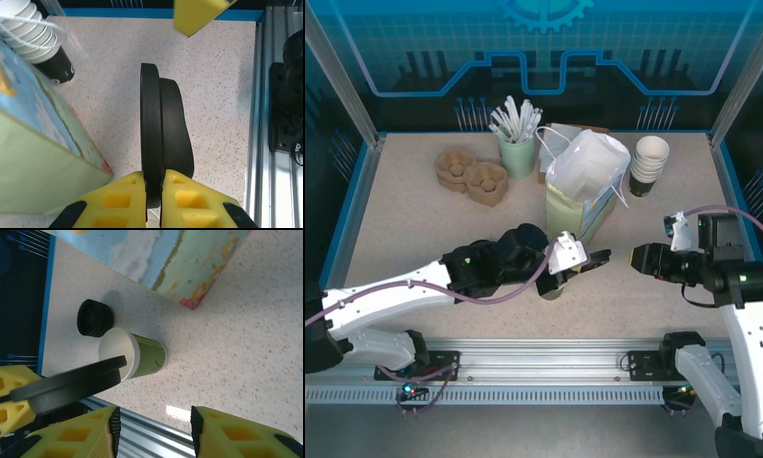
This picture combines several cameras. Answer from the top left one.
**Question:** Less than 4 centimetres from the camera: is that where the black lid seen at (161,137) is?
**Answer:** no

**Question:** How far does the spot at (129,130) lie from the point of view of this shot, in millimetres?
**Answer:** Close to 379 millimetres.

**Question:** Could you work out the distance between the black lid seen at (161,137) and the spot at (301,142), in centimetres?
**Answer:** Just about 32.9 centimetres.

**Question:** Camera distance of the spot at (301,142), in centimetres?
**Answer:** Depth: 29.9 centimetres.

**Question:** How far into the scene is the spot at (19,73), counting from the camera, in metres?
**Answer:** 0.223 metres or so.

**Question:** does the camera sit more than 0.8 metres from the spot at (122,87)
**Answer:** no

